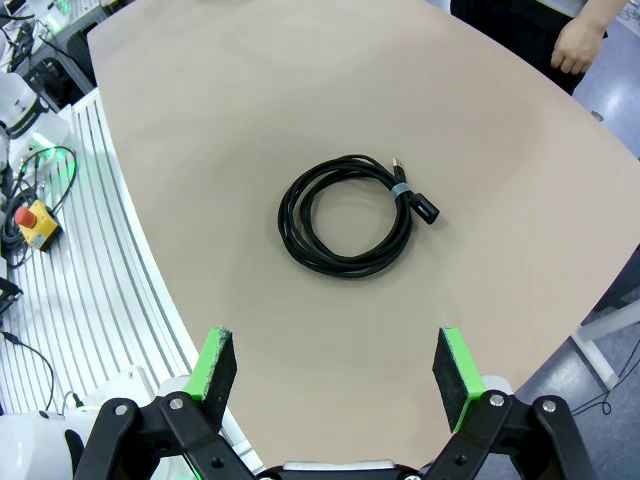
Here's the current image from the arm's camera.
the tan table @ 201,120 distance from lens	477 mm
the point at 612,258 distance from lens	315 mm
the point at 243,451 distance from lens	432 mm
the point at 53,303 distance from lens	573 mm
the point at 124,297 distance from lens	549 mm
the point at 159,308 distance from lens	531 mm
